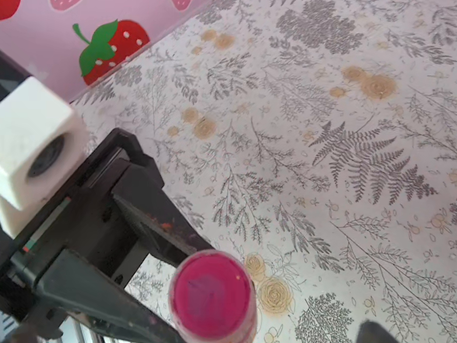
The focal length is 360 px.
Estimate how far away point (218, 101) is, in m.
0.613
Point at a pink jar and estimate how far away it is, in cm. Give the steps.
Position in the image: (209, 290)
Edges: (178, 330), (251, 282)
Size in the image = sqrt((251 - 178)**2 + (330 - 282)**2) = 87 px
Actual size ~ 3.1 cm
Distance = focal length * actual size / size in the image = 360 * 3.1 / 87 = 12.8 cm
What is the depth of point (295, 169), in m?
0.505
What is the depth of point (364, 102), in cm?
52.4
